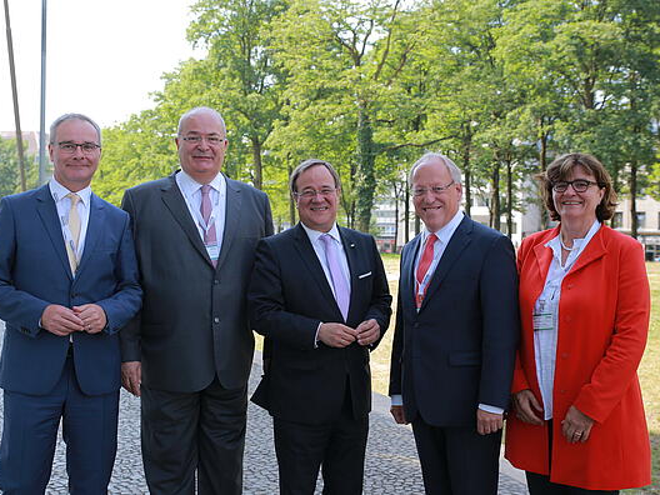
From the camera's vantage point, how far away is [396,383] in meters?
3.95

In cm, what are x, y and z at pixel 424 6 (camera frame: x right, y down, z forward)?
(404, -1030, 3136)

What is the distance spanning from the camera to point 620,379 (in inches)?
125

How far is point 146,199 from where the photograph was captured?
160 inches

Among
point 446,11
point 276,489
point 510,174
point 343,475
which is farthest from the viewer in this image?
point 510,174

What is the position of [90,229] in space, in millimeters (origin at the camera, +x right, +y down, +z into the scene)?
(-1221, -92, 3716)

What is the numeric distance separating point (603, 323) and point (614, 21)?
3208 centimetres

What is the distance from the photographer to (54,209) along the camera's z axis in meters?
3.72

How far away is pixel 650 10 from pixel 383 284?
32.6m

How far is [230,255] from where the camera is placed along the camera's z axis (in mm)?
4068

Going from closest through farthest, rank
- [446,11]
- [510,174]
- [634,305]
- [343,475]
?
[634,305], [343,475], [446,11], [510,174]

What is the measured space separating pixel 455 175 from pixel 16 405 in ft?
8.03

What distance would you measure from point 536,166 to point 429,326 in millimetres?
34299

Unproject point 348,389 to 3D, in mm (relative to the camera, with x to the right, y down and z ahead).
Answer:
(95, 744, 3837)

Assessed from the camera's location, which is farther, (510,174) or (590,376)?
(510,174)

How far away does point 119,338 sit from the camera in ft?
12.9

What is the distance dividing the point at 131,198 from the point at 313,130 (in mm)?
27347

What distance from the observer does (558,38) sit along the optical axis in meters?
31.2

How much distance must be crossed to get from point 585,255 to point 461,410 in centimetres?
93

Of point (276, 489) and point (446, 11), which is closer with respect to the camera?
point (276, 489)

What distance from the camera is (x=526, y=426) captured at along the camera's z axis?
349 centimetres

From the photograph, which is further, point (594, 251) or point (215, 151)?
point (215, 151)

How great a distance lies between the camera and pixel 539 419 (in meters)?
3.40
